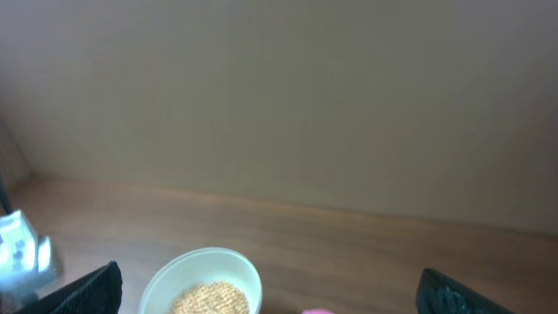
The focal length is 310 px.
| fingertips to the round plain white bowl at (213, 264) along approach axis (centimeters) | 31.9 |
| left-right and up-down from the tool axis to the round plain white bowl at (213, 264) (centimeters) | 9.5 left, 27.7 down |
